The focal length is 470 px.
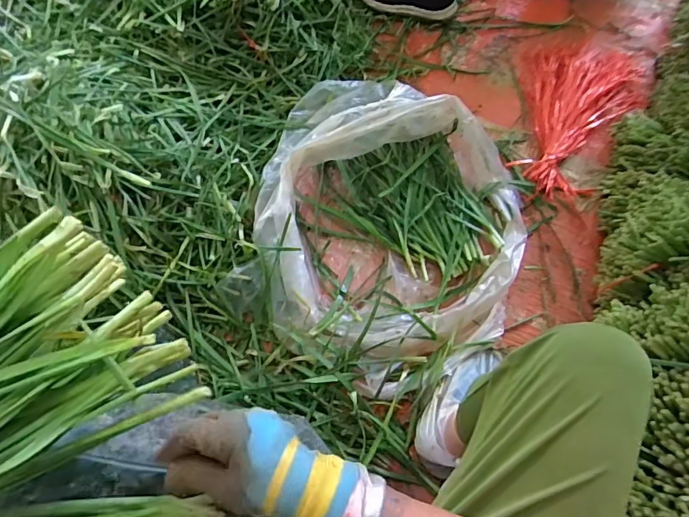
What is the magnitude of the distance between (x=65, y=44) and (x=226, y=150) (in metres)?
0.491

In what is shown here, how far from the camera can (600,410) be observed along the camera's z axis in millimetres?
404

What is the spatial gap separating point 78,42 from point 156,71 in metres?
0.213

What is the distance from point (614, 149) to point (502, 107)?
0.814 feet

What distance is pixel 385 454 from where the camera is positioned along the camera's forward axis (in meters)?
0.762

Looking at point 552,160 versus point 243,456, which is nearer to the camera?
point 243,456

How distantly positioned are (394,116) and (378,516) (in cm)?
70.0

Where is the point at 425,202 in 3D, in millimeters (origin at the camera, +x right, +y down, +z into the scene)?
(159, -110, 915)

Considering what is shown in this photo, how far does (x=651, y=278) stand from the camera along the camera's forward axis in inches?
29.08

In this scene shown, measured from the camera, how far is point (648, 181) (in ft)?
2.714

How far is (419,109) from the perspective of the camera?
0.899 metres

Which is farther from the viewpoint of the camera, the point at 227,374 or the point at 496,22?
the point at 496,22

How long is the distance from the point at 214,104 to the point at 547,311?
0.793 meters

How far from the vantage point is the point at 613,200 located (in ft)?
2.964

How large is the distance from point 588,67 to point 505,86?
19.9 cm

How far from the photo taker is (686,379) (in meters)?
0.586

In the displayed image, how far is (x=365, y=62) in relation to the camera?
3.553 feet

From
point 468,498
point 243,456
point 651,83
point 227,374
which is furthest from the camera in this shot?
point 651,83

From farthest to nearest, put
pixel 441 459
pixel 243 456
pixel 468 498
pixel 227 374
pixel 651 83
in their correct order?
pixel 651 83 > pixel 227 374 > pixel 441 459 > pixel 468 498 > pixel 243 456

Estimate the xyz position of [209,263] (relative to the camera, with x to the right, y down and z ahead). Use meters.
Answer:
(-0.243, 0.010, 0.843)

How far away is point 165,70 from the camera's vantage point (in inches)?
40.10

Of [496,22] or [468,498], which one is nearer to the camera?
[468,498]

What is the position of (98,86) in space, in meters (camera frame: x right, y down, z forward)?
(-0.470, -0.329, 0.893)
